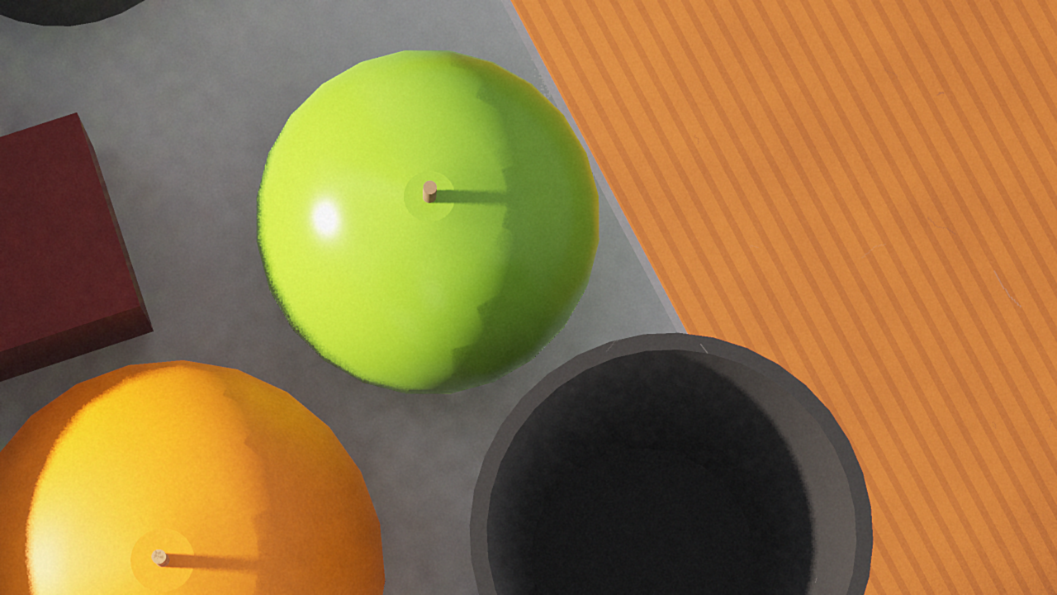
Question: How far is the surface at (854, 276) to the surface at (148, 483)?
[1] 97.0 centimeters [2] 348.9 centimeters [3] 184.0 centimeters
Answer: 1

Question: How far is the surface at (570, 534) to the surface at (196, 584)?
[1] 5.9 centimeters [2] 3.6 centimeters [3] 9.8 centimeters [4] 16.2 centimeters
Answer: 3

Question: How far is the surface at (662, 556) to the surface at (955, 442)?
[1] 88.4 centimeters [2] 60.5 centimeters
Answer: 1

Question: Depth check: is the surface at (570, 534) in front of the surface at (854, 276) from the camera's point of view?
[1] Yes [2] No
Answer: 1

